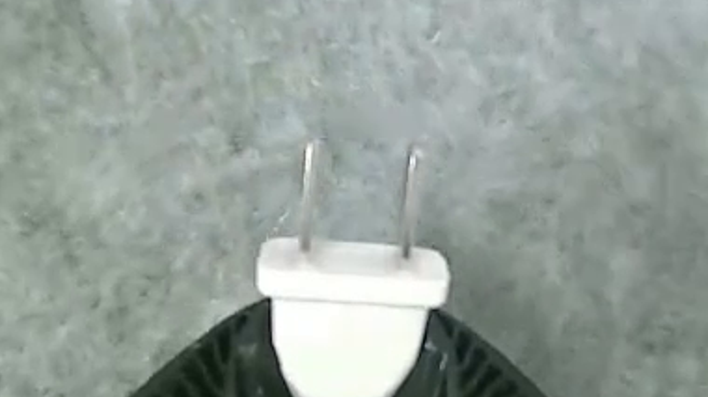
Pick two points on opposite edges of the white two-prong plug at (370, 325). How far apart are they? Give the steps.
Real size ≈ 2.1 cm
Opposite edges: (274, 345), (427, 314)
Size in pixels = √((427 − 274)² + (345 − 314)²) = 156 px
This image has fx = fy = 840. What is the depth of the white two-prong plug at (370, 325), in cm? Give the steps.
Distance = focal length × real size / size in pixels = 840 × 2.1 / 156 = 11.3 cm
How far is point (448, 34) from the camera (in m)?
0.169
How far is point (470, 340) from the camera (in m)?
0.116
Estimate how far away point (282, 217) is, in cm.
16.1
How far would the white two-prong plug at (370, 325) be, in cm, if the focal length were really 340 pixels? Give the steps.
Distance = focal length × real size / size in pixels = 340 × 2.1 / 156 = 4.6 cm
